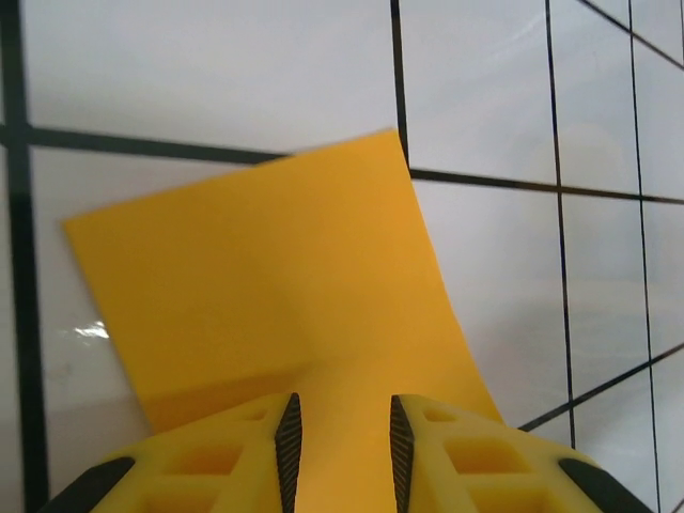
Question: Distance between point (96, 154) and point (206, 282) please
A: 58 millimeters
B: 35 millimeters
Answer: B

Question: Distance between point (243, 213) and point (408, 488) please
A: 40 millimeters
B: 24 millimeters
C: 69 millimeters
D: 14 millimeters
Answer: C

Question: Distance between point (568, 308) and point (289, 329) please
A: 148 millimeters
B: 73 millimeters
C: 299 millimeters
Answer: A

